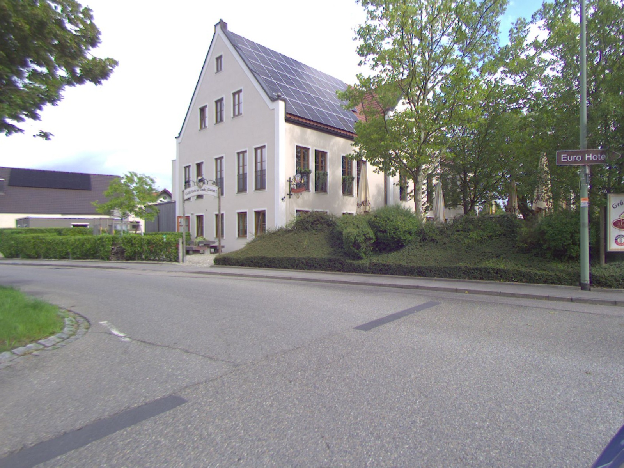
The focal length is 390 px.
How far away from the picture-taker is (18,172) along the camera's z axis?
1731 inches

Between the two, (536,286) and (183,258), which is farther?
(183,258)

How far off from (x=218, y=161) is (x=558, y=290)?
2100 cm

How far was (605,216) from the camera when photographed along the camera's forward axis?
30.2 feet

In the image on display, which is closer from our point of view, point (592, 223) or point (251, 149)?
point (592, 223)

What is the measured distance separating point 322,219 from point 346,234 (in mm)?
2209

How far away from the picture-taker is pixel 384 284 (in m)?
10.4

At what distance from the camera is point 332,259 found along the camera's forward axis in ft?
42.0

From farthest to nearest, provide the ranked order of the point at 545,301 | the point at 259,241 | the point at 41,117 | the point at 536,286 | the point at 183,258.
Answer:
the point at 183,258, the point at 259,241, the point at 536,286, the point at 545,301, the point at 41,117

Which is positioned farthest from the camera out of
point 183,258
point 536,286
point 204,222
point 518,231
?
point 204,222

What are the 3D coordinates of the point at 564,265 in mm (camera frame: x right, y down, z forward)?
(6414, 781, 9577)

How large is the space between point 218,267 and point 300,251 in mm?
3512

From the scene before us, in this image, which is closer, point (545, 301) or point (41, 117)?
point (41, 117)

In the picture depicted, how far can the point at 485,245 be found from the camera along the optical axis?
11065 mm

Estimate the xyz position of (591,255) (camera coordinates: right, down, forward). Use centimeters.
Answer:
(719, 53, 966)

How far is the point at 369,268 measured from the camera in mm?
12032

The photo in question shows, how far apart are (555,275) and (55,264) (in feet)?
69.2

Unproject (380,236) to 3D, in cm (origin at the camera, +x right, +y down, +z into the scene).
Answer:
(220, 9, 1224)

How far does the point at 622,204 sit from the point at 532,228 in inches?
80.0

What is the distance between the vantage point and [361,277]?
11.5 meters

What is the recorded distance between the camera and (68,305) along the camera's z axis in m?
7.76

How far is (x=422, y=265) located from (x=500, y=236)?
255 centimetres

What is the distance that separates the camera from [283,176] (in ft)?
67.4
